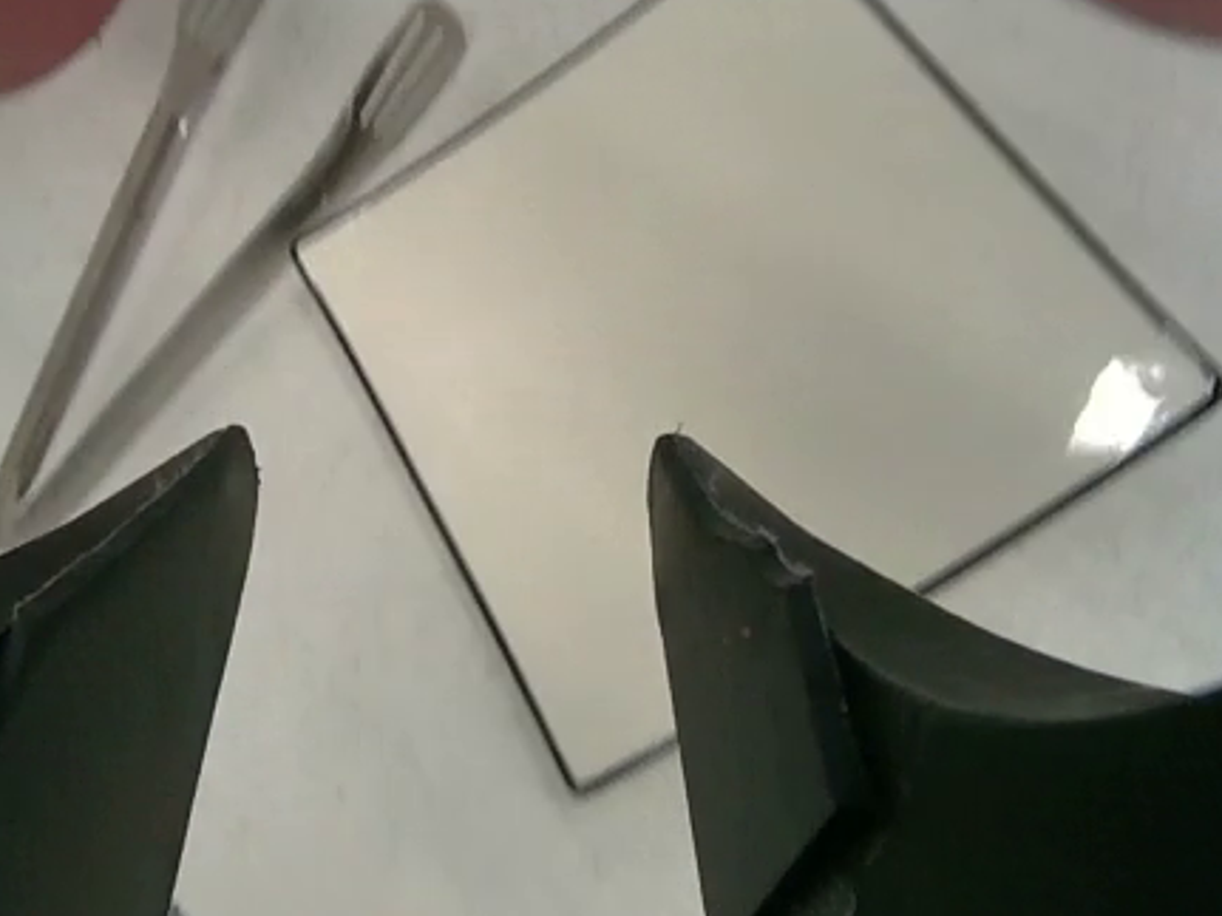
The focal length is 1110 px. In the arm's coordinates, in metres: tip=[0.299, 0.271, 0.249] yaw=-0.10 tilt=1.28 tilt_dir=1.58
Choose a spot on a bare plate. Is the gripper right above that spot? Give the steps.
Bare plate: pixel (738, 233)
Going straight down, the gripper lands at: (714, 639)
Error right in the image ~ 0.020 m
Error up in the image ~ 0.126 m
Image right, in the arm's axes = (cos(yaw), sin(yaw)) = (cos(-0.10), sin(-0.10)) = (0.995, -0.100)
Image up, in the arm's axes = (-sin(yaw), cos(yaw)) = (0.100, 0.995)
Move = error right * image right + error up * image up = 0.020 * (0.995, -0.100) + 0.126 * (0.100, 0.995) = (0.033, 0.123) m
New position = tip + move = (0.299, 0.271) + (0.033, 0.123) = (0.332, 0.394) m
Distance to move = sqrt(0.033**2 + 0.123**2) = 0.127 m
Lined up (within 0.02 m)? 0.127 >= 0.02, so no
